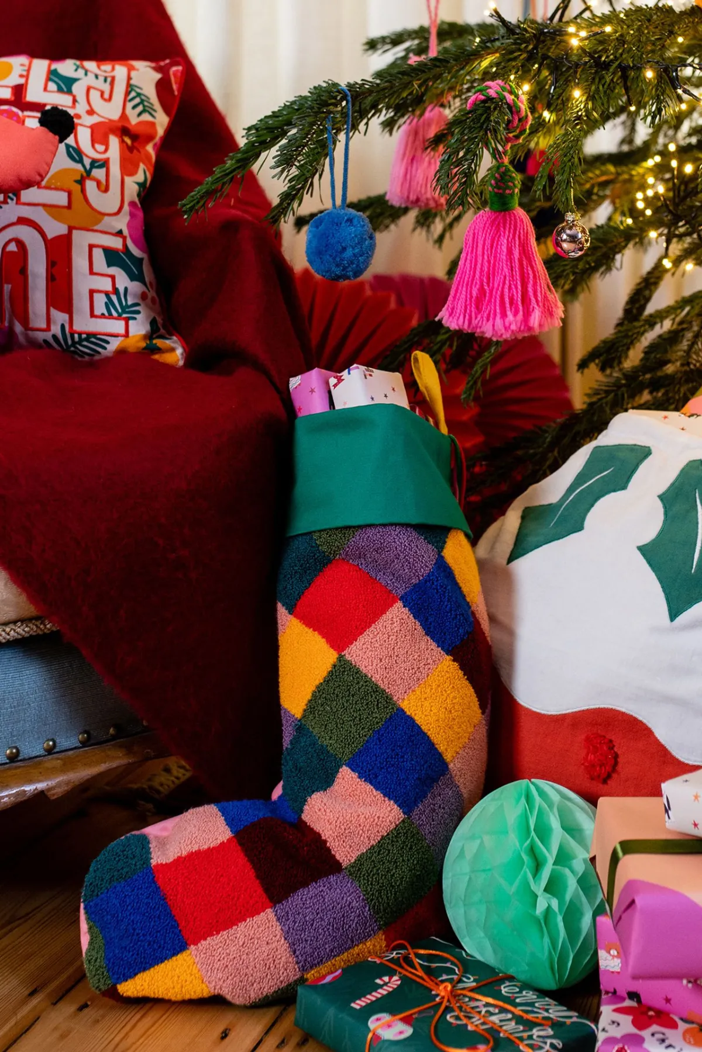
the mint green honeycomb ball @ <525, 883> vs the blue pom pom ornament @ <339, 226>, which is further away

The blue pom pom ornament

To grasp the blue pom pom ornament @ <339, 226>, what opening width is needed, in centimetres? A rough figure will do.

About 5 cm

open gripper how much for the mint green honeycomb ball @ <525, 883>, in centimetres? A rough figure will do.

About 12 cm

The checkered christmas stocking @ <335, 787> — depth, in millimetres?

About 1128 mm

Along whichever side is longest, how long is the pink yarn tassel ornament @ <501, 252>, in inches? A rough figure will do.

About 8 in

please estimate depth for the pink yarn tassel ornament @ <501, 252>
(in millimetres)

About 1165 mm

